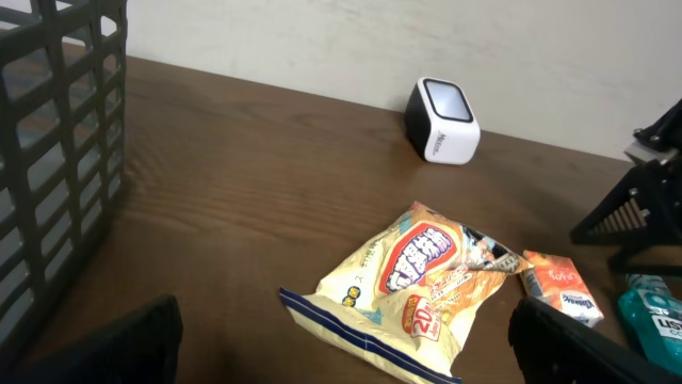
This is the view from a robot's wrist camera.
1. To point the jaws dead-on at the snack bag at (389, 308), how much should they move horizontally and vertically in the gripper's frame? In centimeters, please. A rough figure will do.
Right by 3cm and down by 12cm.
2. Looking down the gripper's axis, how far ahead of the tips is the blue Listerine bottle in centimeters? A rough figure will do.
18cm.
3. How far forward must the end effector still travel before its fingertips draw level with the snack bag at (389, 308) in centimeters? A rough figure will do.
12cm.
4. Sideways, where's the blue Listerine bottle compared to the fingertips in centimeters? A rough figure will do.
Right by 30cm.
